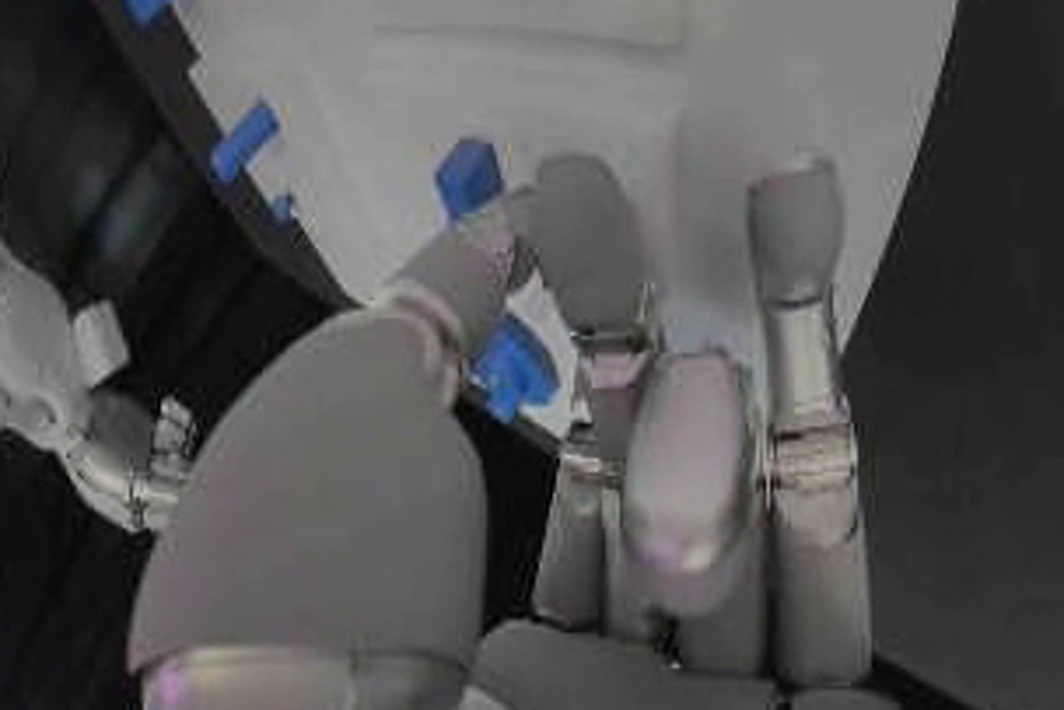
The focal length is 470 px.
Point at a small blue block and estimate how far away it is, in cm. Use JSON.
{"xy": [470, 176], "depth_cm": 13.2}
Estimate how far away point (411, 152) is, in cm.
17.7
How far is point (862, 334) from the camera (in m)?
0.114
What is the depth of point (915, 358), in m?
0.104
